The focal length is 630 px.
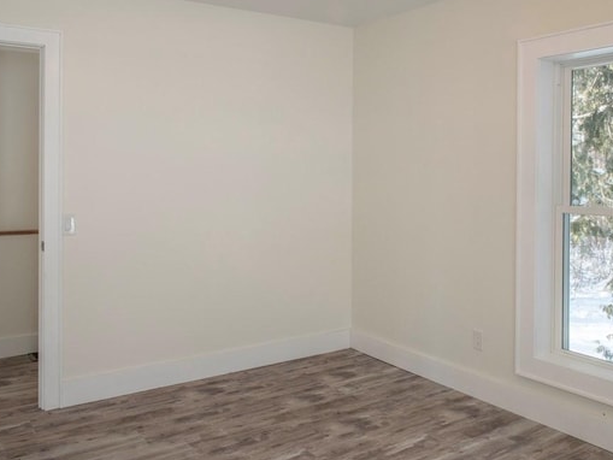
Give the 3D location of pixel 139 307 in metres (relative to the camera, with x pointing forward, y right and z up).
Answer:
(3.91, -1.03, -0.48)

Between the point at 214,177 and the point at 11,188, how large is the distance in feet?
6.14

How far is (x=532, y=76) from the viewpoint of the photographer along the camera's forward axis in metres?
3.31

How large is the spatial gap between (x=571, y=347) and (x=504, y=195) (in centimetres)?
91

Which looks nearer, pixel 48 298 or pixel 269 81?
pixel 48 298

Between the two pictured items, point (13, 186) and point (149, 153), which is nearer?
point (149, 153)

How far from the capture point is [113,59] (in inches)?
147

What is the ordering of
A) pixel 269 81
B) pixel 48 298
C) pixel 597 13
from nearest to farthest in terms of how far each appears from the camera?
pixel 597 13
pixel 48 298
pixel 269 81

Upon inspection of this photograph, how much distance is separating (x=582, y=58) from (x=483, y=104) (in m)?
0.60

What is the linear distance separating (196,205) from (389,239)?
1340mm

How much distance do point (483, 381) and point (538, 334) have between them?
1.59ft

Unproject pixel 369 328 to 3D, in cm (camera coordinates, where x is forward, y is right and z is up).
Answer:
(462, 46, -72)

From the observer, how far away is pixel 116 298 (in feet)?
12.6

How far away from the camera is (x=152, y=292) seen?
3.95 metres

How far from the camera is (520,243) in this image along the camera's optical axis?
343 centimetres

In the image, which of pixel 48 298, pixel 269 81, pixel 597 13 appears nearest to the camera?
pixel 597 13

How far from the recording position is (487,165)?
3630 millimetres

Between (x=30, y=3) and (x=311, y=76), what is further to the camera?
(x=311, y=76)

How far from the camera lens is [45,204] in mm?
3576

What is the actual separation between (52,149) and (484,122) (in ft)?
8.04

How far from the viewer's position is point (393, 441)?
314 cm

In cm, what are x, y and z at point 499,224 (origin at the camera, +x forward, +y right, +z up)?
(358, 110, 3)

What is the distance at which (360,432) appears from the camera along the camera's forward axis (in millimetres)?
3255
